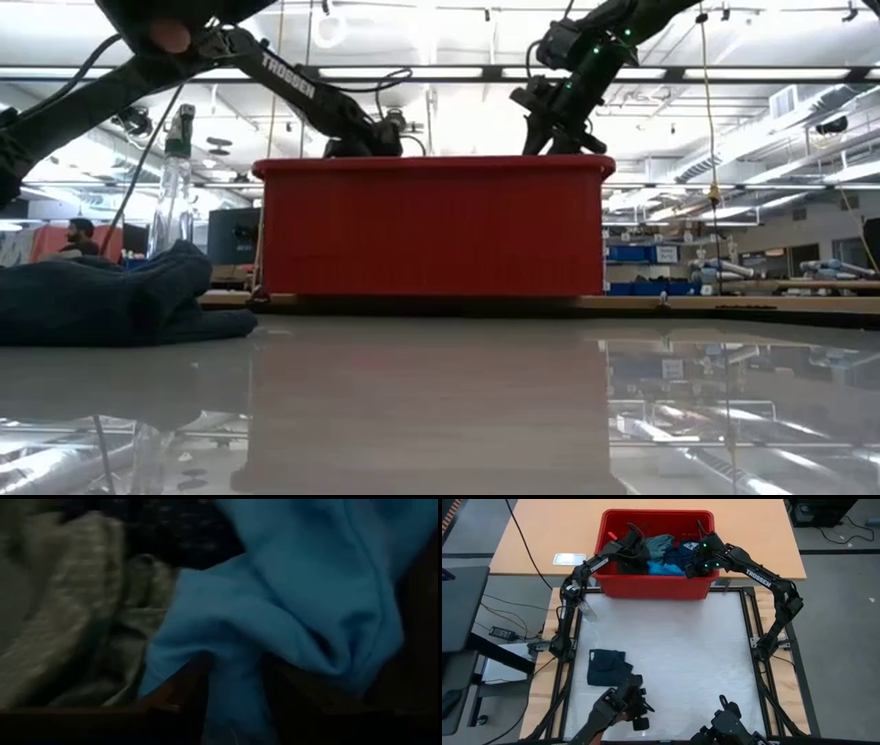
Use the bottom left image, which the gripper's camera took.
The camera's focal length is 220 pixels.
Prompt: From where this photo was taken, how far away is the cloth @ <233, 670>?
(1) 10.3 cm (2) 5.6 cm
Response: 1

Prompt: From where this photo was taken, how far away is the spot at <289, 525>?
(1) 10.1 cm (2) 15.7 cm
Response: 1

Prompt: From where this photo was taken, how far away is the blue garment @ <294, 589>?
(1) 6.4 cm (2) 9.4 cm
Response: 2

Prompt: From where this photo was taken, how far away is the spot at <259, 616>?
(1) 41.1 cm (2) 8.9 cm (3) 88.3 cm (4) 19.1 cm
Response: 2

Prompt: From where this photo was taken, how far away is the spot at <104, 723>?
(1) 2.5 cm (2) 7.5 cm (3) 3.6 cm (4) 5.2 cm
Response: 3

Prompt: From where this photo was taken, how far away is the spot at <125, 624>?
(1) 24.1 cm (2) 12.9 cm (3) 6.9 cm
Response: 2

